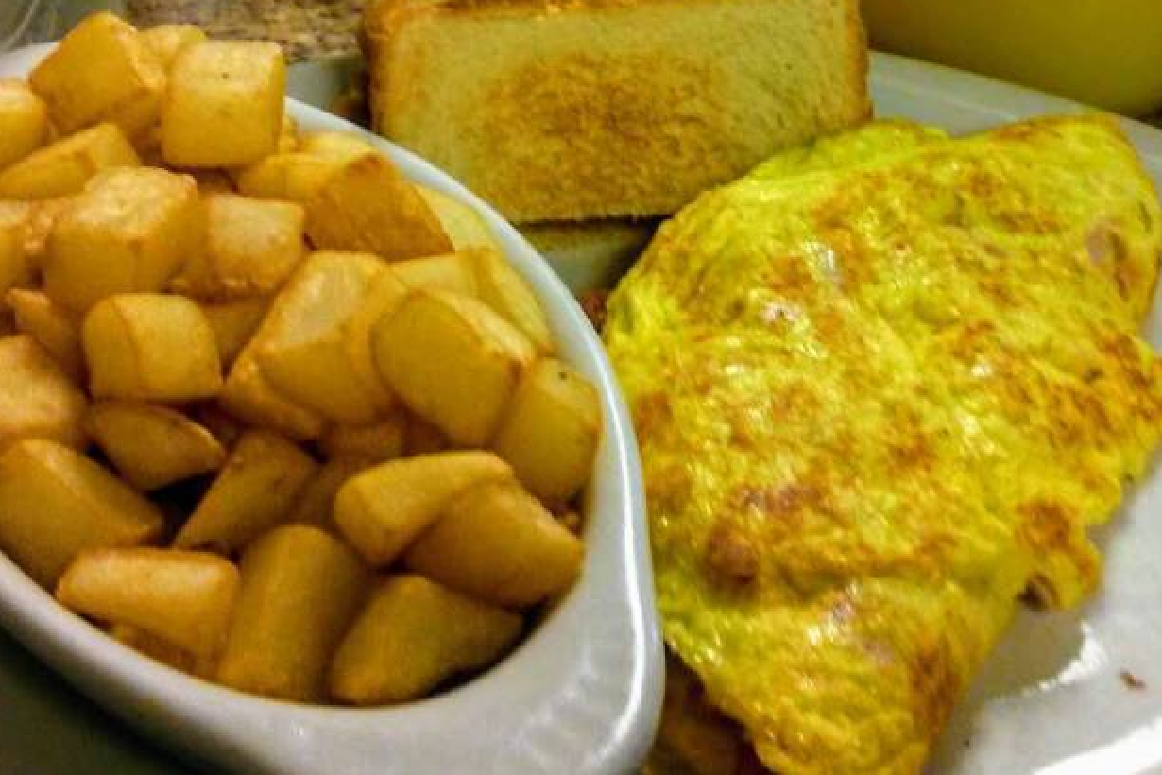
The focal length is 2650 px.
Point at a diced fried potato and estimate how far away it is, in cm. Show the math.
Pixel: (416, 641)
Endpoints: (331, 670), (516, 615)
Size in the image = sqrt((516 - 331)^2 + (670 - 615)^2) = 193 px
True size: about 2.9 cm
Distance = focal length * true size / size in the image = 2650 * 2.9 / 193 = 39.8 cm
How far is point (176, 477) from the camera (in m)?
0.418
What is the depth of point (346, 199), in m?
0.442
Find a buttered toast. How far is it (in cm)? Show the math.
Pixel: (620, 86)
Endpoints: (371, 114), (866, 59)
Size in the image = sqrt((866 - 371)^2 + (114 - 59)^2) = 498 px
True size: about 10.3 cm
Distance = focal length * true size / size in the image = 2650 * 10.3 / 498 = 54.8 cm
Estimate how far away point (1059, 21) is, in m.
0.571
